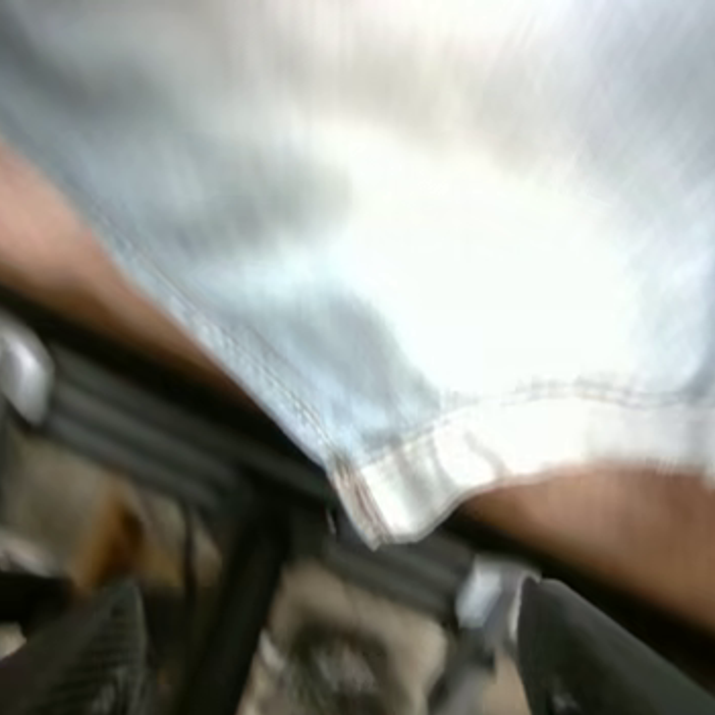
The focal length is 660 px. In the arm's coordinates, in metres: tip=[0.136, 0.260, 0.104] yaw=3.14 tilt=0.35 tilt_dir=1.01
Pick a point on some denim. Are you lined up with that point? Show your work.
Denim: pixel (553, 235)
Going straight down, the gripper lands at: (432, 213)
Gap right in the picture ~ 0.033 m
Gap up in the picture ~ -0.003 m
Picture right, in the arm's axes = (cos(yaw), sin(yaw)) = (cos(3.14), sin(3.14)) = (-1.000, 0.002)
Picture up, in the arm's axes = (-sin(yaw), cos(yaw)) = (-0.002, -1.000)
Move = gap right * picture right + gap up * picture up = 0.033 * (-1.000, 0.002) + (-0.003) * (-0.002, -1.000) = (-0.033, 0.003) m
Target = tip + move = (0.136, 0.260) + (-0.033, 0.003) = (0.103, 0.263) m
Length of the move = sqrt((-0.033)**2 + 0.003**2) = 0.033 m
Lined up (within 0.02 m)? 0.033 >= 0.02, so no
